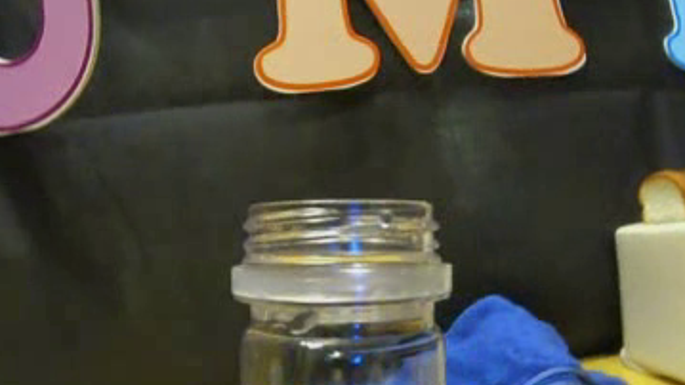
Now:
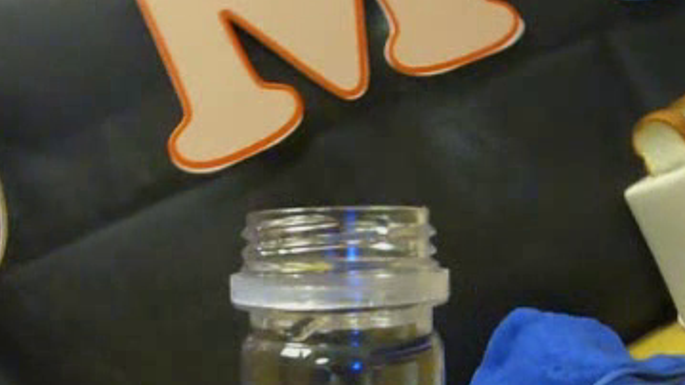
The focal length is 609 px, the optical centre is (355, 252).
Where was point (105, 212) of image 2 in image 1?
[173, 96]
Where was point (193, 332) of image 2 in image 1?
[213, 227]
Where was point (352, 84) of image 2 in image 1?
[426, 60]
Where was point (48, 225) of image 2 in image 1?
[116, 92]
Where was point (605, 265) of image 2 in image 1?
[576, 287]
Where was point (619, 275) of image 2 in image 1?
[584, 299]
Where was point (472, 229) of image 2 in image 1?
[480, 218]
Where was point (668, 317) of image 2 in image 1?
[613, 347]
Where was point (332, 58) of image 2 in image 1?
[418, 33]
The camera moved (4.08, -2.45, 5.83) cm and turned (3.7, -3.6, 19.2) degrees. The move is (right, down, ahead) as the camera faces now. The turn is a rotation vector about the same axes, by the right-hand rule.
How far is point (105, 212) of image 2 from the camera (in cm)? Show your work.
In image 1: (173, 96)
Lens distortion: too large to triangulate
Estimated depth ≈ 48.3 cm
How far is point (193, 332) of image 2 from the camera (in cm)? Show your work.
In image 1: (213, 227)
Lens distortion: too large to triangulate
Estimated depth ≈ 49.2 cm
